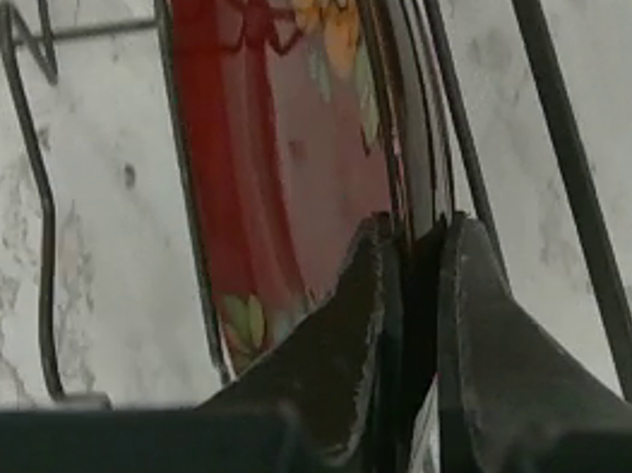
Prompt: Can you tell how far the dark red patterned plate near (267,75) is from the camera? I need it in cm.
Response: 16.9 centimetres

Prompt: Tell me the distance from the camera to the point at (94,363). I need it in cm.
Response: 28.6 centimetres

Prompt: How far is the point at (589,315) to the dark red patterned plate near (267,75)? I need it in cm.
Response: 13.8 centimetres

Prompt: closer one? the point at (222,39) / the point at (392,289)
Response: The point at (392,289)

